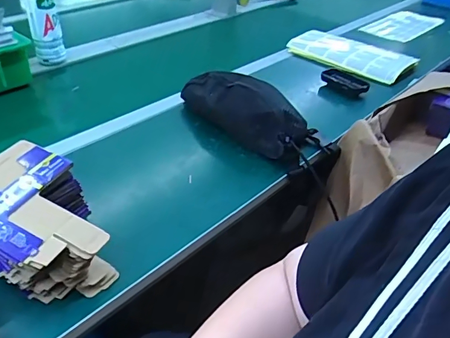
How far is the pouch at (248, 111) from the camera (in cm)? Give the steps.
Edge pixels: (188, 81), (297, 156)
Actual span ≈ 23.9 cm
Apparent span = √((297 - 188)² + (156 - 81)²) = 132 px
Focal length ≈ 420 px
Depth = focal length · actual span / apparent span = 420 · 23.9 / 132 = 76.0 cm
